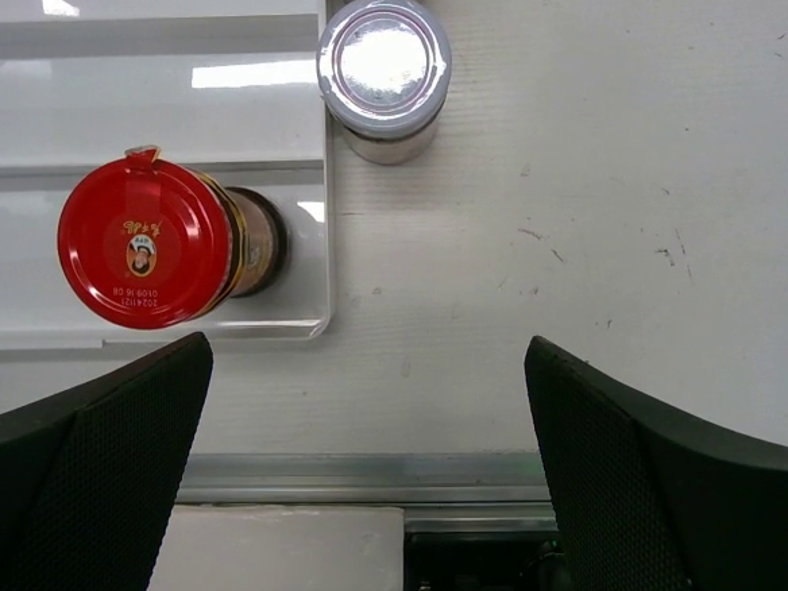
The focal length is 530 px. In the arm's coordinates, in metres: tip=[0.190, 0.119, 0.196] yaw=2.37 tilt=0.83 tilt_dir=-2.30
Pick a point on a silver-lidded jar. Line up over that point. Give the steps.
Silver-lidded jar: at (385, 72)
Going straight down, the gripper lands at: (392, 299)
Offset right in the image ≈ -0.001 m
Offset up in the image ≈ 0.108 m
Image right, in the arm's axes = (cos(yaw), sin(yaw)) = (cos(2.37), sin(2.37)) = (-0.717, 0.697)
Image up, in the arm's axes = (-sin(yaw), cos(yaw)) = (-0.697, -0.717)
Move = offset right * image right + offset up * image up = -0.001 * (-0.717, 0.697) + 0.108 * (-0.697, -0.717) = (-0.075, -0.078) m
Goal = tip + move = (0.190, 0.119) + (-0.075, -0.078) = (0.115, 0.041) m
Length of the move = sqrt((-0.075)^2 + (-0.078)^2) = 0.108 m
Lined up before moving (within 0.02 m)? 0.108 >= 0.02, so no
